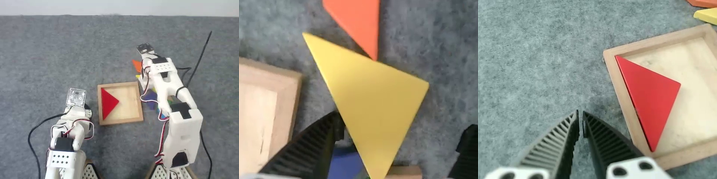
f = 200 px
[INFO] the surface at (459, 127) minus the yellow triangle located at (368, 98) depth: 2.3 cm.
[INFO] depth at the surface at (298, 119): 12.4 cm.
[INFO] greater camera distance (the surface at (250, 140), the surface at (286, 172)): The surface at (250, 140).
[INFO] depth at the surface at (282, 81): 10.3 cm.
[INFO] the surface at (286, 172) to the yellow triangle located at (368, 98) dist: 5.1 cm.
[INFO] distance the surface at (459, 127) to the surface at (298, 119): 10.1 cm.
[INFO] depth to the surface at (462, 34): 10.6 cm.
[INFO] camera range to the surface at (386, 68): 10.2 cm.
